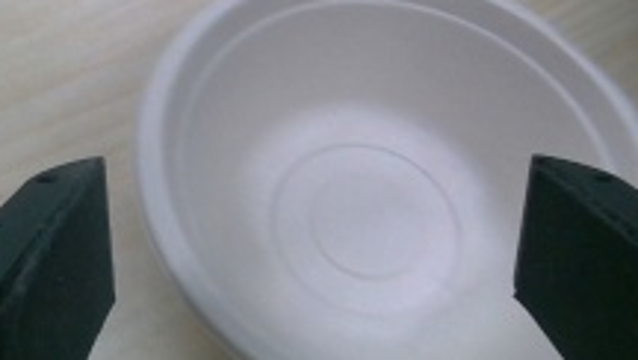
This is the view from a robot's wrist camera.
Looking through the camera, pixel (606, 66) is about 0.256 metres away.
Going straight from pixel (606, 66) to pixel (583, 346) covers 0.192 metres.
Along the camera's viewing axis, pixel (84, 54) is 0.211 metres out.
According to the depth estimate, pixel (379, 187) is 0.206 metres from the camera.
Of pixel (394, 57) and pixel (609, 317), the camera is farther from pixel (394, 57).
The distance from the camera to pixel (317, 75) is 0.210 metres.
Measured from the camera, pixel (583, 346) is 0.091 metres away.
